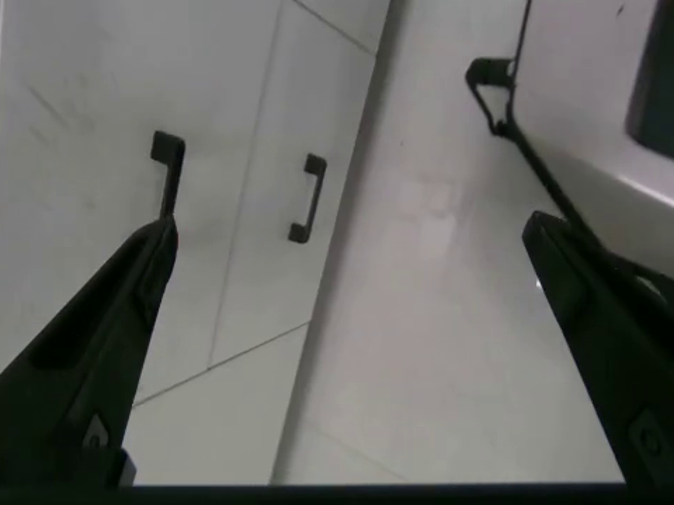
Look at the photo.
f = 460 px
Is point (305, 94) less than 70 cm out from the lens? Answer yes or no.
yes
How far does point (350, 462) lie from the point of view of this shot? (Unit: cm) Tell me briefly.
About 74.2 cm.
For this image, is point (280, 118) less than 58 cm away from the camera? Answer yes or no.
yes
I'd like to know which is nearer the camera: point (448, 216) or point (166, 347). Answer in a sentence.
Pretty sure it's point (166, 347).
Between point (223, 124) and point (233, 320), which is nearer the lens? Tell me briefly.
Looks like point (223, 124).
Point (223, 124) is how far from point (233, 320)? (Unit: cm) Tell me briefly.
Best guess: 18.5 cm.
